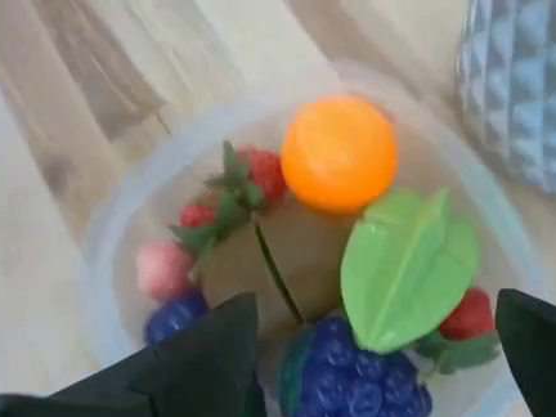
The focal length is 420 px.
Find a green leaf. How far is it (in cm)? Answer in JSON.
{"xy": [408, 269], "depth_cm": 15.1}
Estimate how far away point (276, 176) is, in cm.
19.0
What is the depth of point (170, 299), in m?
0.186
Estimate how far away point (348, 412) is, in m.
0.151
